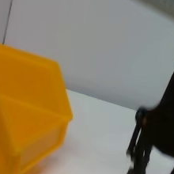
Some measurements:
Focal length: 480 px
please estimate depth for the surface at 9,128
Reply in plain English. Answer: Estimated at 46.7 cm.
From where this photo was taken, how far away is the surface at 62,94? Reply in plain English. Answer: Roughly 58.5 cm.
Camera distance of the surface at 168,33? Reply in plain English. Answer: About 86.7 cm from the camera.
